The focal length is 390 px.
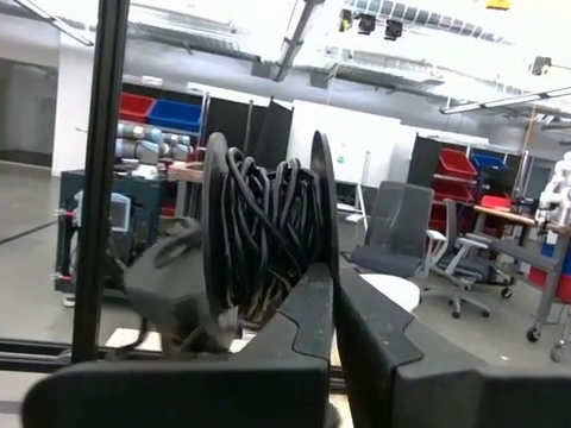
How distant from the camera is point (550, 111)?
5.09 meters

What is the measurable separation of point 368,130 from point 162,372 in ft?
17.38

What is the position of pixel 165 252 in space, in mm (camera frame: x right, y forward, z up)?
(-89, 289, -29)

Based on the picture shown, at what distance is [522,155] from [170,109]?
4.37 m

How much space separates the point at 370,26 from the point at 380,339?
4918 millimetres

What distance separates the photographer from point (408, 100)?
5.51 meters

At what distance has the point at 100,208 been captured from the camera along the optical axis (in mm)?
654

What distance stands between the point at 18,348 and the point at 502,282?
461.7 cm

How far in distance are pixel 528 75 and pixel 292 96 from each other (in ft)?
10.19

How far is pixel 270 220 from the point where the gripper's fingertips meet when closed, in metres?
0.03

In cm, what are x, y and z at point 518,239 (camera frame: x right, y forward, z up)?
(238.4, 385.7, -26.2)

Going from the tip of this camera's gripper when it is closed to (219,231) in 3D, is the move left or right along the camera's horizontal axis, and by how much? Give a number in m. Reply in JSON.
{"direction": "left", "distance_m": 0.034}

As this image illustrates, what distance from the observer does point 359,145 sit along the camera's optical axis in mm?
5095

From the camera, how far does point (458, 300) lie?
3597 millimetres

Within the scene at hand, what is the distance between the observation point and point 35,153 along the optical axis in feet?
18.00

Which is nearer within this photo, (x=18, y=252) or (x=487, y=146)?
(x=18, y=252)

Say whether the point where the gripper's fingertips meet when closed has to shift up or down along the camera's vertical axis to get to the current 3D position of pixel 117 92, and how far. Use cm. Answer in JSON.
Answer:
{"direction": "up", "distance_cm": 21.9}

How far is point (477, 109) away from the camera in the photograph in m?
5.41

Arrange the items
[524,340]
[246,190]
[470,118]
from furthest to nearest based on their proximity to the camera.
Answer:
[470,118]
[524,340]
[246,190]

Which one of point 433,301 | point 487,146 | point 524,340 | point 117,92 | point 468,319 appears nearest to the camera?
point 117,92

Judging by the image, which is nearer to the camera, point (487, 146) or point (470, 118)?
point (487, 146)

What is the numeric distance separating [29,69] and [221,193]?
6546mm

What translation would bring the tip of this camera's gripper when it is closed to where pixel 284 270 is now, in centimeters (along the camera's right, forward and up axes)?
(-1.4, 1.1, 0.2)

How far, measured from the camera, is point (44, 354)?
2.395 ft

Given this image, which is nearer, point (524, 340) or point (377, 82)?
point (524, 340)

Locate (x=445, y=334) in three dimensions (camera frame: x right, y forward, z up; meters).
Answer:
(1.268, 2.999, -0.956)

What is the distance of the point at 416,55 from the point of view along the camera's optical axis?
4844mm
